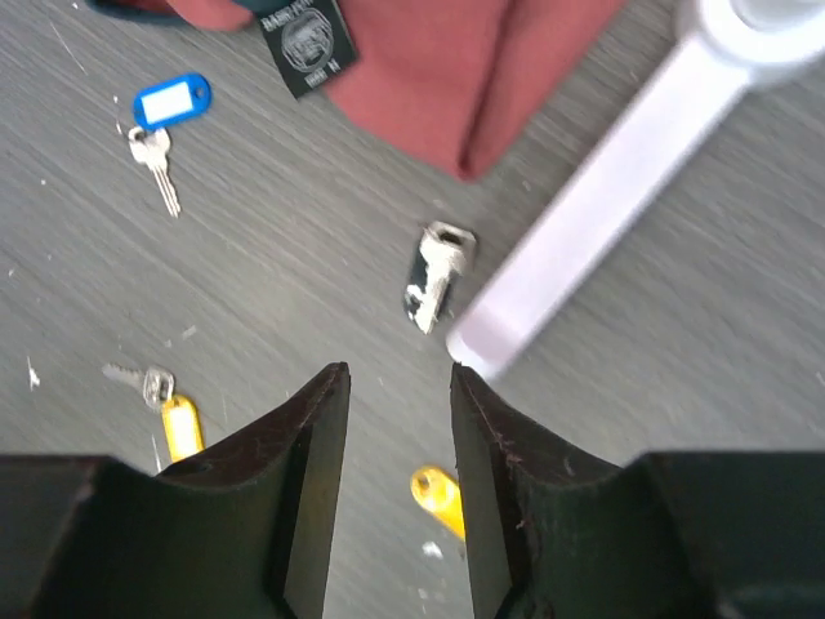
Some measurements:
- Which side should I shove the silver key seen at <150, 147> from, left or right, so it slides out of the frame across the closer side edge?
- Right.
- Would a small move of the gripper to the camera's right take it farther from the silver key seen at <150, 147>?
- Yes.
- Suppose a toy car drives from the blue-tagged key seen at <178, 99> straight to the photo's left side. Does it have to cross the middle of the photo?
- No.
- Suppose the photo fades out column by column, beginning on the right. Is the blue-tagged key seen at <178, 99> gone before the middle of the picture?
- No.
